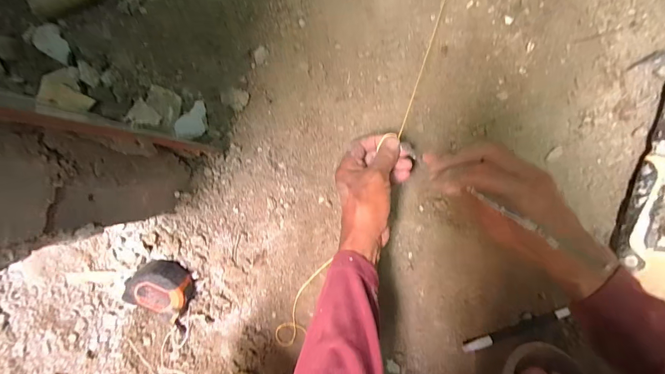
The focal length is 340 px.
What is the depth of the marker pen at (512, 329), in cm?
42.6
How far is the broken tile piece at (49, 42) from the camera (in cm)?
56.1
